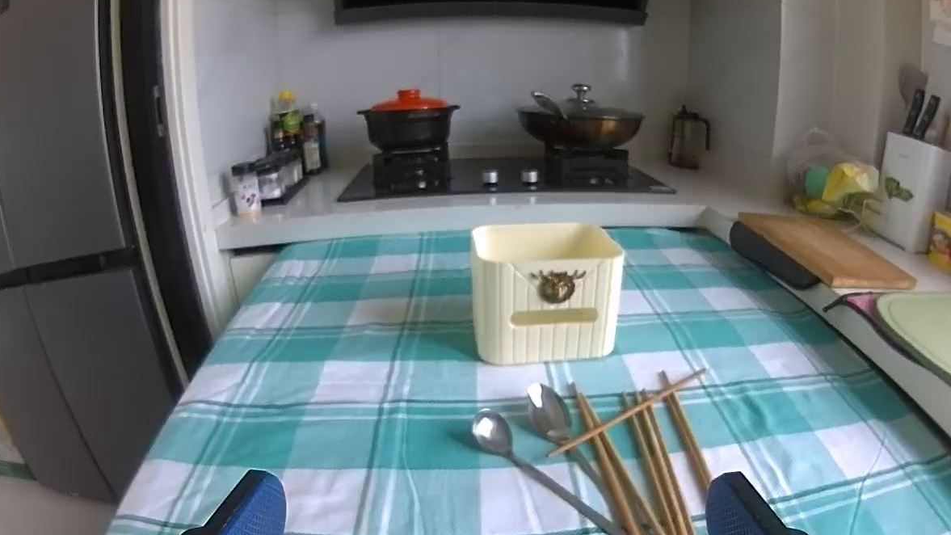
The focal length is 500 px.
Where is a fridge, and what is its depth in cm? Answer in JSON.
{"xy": [74, 394], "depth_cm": 97.1}
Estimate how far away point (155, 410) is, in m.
1.011
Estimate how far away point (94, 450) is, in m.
1.060
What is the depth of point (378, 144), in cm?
111.6
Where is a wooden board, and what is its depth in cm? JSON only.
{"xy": [837, 259], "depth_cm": 66.9}
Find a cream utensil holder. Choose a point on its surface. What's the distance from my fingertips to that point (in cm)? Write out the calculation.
Where the fingertips would meet: at (493, 463), depth: about 13.1 cm
Cream utensil holder: at (545, 284), depth: about 51.9 cm
Forward = object depth - fingertip depth = 51.9 - 13.1 = 38.8 cm
Right of the fingertips: about 5.4 cm
Down from the fingertips: about -8.5 cm
Distance = sqrt(forward^2 + right^2 + down^2) = sqrt(38.8^2 + 5.4^2 + (-8.5)^2) = 40.1 cm
